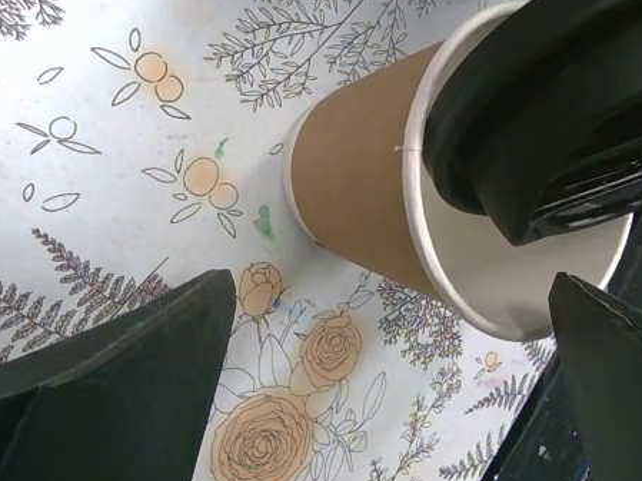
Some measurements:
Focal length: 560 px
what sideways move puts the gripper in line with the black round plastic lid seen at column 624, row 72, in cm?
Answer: right 3.9
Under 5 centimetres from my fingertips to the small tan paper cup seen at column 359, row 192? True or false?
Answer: true
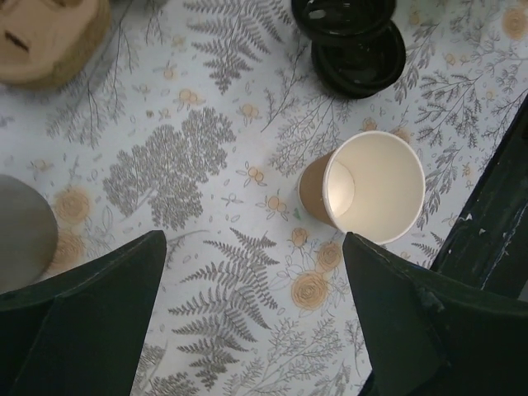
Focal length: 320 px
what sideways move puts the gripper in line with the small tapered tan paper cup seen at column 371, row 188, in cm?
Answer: right 11.2
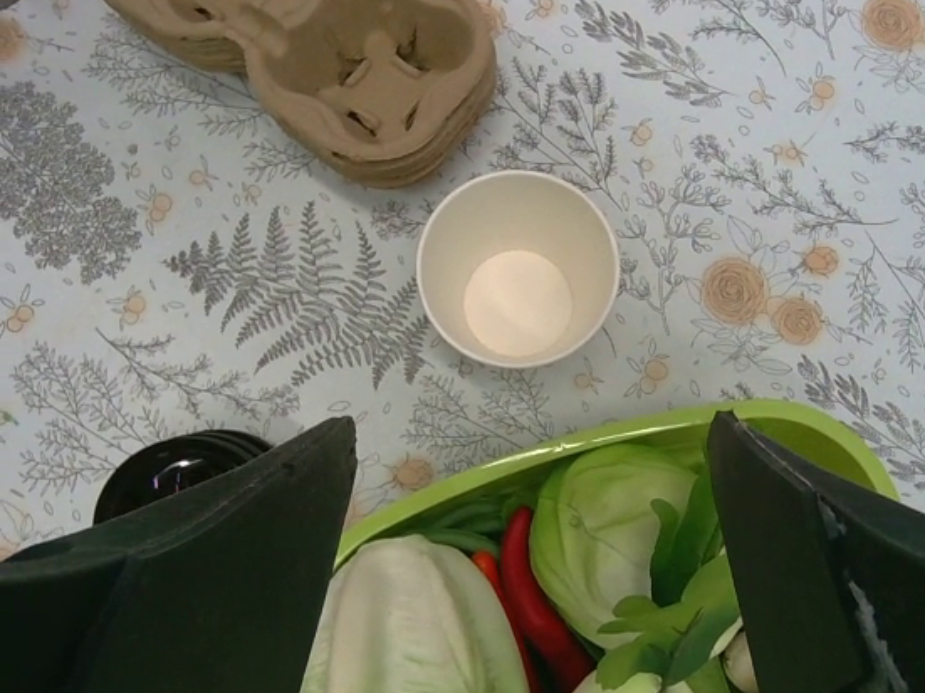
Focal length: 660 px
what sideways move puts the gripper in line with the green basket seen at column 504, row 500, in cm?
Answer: left 1.5
